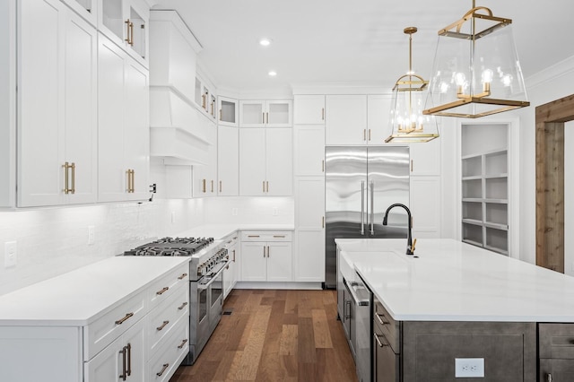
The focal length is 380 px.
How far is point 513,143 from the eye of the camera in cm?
513

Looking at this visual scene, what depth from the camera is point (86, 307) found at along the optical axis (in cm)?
172

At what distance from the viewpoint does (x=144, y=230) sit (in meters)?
3.56

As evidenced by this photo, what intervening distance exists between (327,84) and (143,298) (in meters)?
3.99

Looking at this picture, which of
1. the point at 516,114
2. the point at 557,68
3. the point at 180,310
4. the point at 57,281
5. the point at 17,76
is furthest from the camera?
the point at 516,114

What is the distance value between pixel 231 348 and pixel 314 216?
94.1 inches

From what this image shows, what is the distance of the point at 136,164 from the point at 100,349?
1.43m

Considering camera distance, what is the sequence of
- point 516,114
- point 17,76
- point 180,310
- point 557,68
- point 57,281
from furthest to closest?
1. point 516,114
2. point 557,68
3. point 180,310
4. point 57,281
5. point 17,76

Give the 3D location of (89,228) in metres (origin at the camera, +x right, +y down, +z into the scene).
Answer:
(-1.38, 0.26, 2.64)

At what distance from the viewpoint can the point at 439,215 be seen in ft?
17.5

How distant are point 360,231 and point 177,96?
3081mm

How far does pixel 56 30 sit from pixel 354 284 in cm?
228

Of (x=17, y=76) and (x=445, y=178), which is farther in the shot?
(x=445, y=178)

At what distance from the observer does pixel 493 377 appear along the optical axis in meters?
1.62

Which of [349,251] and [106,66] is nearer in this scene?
[106,66]

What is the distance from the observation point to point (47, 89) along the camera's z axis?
177 centimetres

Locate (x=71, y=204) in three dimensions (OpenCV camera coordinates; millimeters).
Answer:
(-1107, 67, 1951)

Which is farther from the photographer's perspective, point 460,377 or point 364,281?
point 364,281

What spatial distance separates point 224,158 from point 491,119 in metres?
3.72

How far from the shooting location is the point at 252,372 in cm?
296

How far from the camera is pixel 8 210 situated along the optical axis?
159 cm

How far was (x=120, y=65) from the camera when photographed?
8.24 feet

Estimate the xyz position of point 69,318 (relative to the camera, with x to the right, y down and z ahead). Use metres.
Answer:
(-0.90, 0.53, 1.58)
